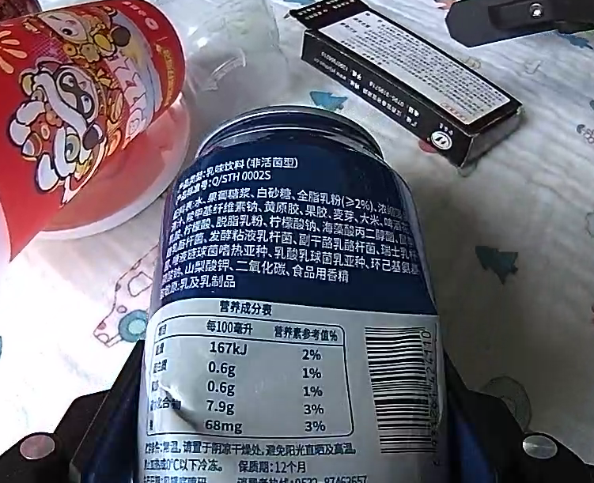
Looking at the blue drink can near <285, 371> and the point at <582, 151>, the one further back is the point at <582, 151>.
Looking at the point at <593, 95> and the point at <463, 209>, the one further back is the point at <593, 95>.
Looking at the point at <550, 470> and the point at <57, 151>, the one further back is the point at <57, 151>.
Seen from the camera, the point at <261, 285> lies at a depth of nine centimetres.
